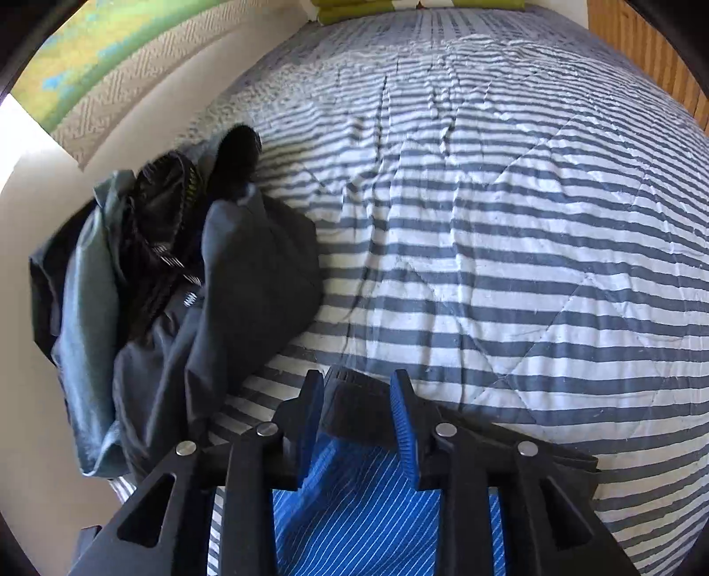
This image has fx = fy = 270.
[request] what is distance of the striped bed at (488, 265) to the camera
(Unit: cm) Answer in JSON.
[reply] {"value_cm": 16.3}
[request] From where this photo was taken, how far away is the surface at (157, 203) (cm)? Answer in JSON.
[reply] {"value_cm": 22.3}
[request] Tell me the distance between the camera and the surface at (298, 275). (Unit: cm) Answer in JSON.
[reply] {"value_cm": 19.1}
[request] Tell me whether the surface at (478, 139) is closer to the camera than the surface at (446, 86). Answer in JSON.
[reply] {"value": true}
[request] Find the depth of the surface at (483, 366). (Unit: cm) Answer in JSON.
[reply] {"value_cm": 14.6}
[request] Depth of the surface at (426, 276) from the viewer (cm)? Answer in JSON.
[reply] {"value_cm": 17.6}
